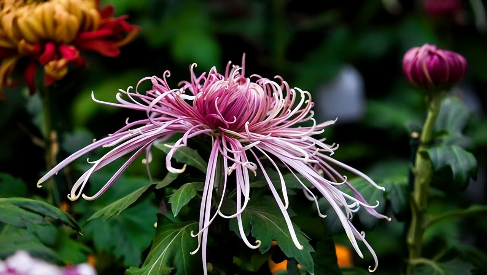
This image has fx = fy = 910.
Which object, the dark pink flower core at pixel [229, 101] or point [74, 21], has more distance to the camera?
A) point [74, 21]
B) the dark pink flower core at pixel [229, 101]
A
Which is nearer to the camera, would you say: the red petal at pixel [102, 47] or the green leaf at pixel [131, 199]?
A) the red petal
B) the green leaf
B
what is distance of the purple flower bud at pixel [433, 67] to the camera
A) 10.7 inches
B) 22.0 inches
B
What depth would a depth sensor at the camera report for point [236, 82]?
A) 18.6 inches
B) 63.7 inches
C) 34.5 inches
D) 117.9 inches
A
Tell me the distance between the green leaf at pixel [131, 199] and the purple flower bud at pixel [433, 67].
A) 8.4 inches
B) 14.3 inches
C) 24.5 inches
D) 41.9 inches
A
